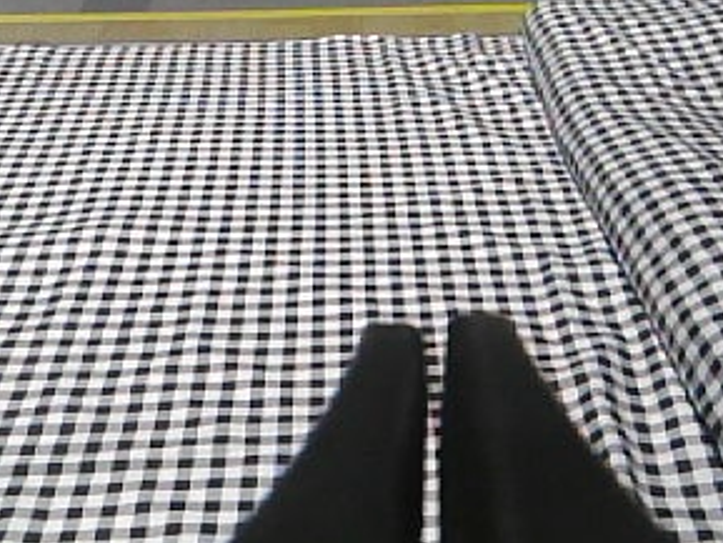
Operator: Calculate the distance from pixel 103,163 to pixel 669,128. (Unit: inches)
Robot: 20.6 in
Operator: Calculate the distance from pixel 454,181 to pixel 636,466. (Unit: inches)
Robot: 15.8 in
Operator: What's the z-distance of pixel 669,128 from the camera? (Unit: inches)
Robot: 42.7 in
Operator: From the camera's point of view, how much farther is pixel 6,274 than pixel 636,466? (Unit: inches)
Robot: 8.6 in
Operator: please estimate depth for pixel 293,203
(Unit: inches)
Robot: 43.4 in
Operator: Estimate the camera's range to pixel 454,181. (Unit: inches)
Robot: 44.6 in
